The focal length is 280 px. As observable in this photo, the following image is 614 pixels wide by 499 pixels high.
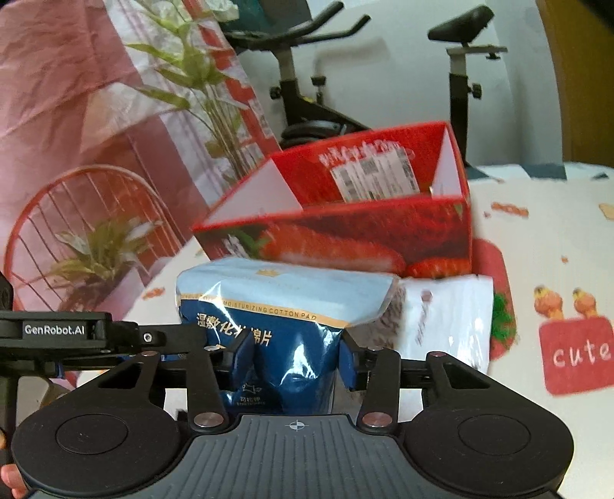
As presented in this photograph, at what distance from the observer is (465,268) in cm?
21.9

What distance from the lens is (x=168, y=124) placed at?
0.589 m

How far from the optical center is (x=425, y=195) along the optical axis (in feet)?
1.320

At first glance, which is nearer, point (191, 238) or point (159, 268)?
point (159, 268)

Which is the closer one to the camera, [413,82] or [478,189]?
[478,189]

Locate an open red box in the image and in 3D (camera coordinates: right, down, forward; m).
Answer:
(345, 230), at (0.045, -0.033, 0.245)

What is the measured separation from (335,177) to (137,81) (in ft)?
1.718

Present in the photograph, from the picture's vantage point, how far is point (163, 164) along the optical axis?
1.944 ft

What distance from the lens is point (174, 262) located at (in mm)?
606

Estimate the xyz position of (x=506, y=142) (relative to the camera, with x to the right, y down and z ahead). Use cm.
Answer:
(90.1, -52.8, 86.9)

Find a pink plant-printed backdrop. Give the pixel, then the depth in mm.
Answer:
(95,115), 424 mm

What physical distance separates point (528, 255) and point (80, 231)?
2.318 ft

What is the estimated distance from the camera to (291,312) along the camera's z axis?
0.453 feet

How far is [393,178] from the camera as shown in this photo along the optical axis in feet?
1.348

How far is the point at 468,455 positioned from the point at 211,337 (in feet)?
0.453

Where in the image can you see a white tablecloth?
[556,238]

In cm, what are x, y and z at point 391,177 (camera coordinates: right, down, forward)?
(15.2, -14.0, 41.1)

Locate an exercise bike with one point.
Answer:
(291, 96)

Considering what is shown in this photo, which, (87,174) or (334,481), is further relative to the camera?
(87,174)

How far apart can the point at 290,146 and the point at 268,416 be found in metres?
1.087

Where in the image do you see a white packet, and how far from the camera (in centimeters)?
[441, 314], 19.2 centimeters

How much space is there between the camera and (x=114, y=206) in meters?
0.496
